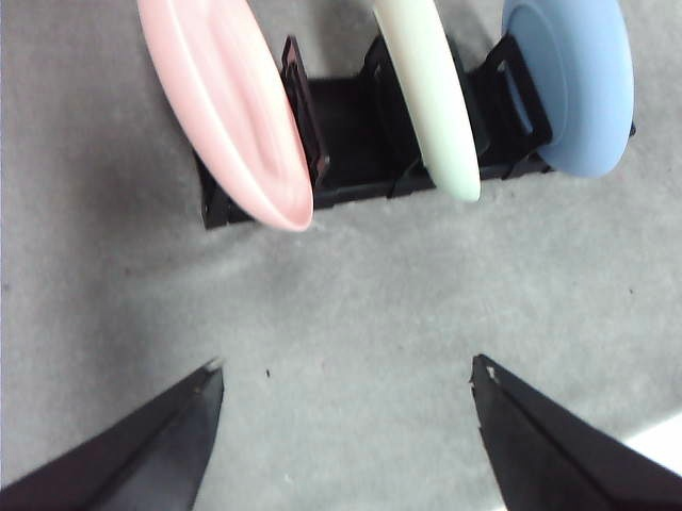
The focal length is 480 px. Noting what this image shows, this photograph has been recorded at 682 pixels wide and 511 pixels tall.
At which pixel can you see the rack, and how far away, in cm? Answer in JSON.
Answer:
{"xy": [352, 149], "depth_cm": 42.3}

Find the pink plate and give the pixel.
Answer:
[230, 106]

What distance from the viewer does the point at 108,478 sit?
7.5 cm

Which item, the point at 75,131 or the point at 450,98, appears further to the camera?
the point at 75,131

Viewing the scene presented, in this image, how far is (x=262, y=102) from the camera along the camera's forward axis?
0.37 meters

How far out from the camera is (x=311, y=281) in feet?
1.27

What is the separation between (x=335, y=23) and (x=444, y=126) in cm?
24.3

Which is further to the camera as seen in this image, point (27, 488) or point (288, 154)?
point (288, 154)

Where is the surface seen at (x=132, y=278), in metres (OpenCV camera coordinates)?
(-0.153, 0.016, 0.343)

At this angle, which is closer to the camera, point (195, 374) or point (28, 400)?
point (195, 374)

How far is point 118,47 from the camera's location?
0.39m

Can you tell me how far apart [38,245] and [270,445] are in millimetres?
209

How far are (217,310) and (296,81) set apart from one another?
0.18 metres

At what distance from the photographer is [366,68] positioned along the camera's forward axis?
16.52 inches

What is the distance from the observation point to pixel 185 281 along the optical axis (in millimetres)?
354

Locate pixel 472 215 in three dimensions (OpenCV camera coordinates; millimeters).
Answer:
(117, -39, 460)

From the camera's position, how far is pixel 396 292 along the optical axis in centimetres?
41.0

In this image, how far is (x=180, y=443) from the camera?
9.7 cm

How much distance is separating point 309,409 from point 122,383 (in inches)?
5.10
